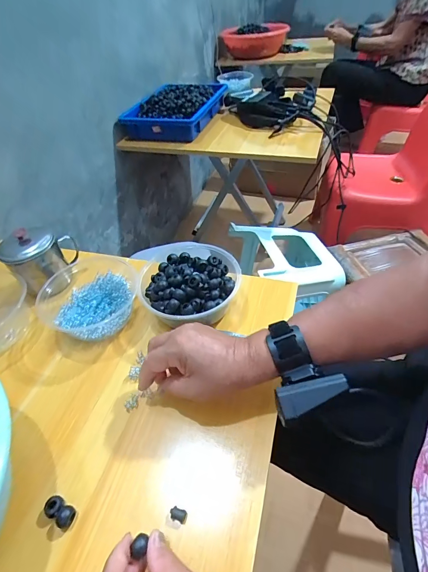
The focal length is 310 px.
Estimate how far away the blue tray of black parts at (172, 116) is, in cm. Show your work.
Edge pixels: (119, 116), (217, 113)
Actual size: about 31.2 cm
Size in pixels = sqrt((217 - 119)^2 + (116 - 113)^2) = 98 px
Distance from the camera = focal length * actual size / size in pixels = 310 * 31.2 / 98 = 98.7 cm
